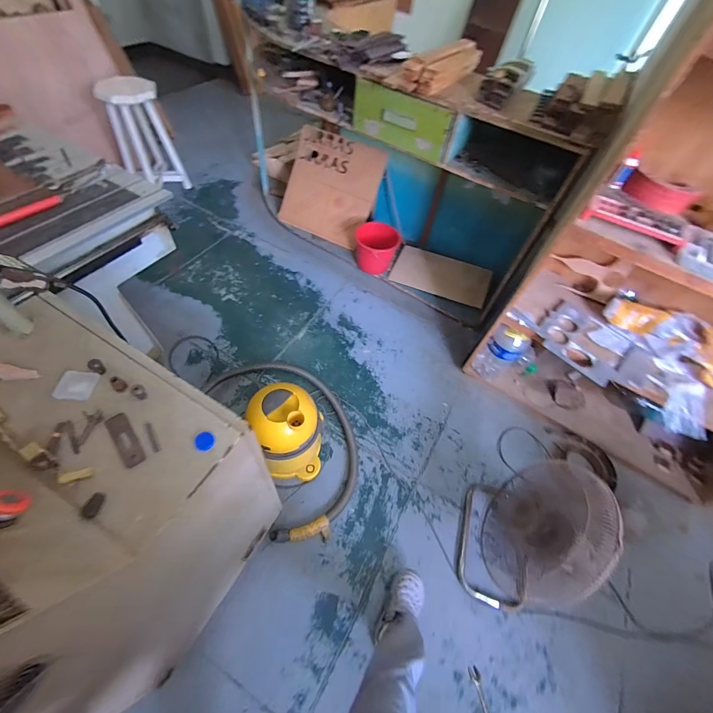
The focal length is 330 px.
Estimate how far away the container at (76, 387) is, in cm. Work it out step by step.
Opposite edges: (52, 396), (100, 376)
Physical span ~ 9.0 cm
Span in pixels = sqrt((100 - 52)**2 + (396 - 376)**2) = 52 px
Distance = focal length * physical span / span in pixels = 330 * 9.0 / 52 = 57.1 cm
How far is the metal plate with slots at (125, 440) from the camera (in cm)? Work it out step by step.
Opposite edges: (113, 415), (138, 465)
Physical span ~ 9.1 cm
Span in pixels = sqrt((138 - 113)**2 + (465 - 415)**2) = 56 px
Distance = focal length * physical span / span in pixels = 330 * 9.1 / 56 = 53.6 cm
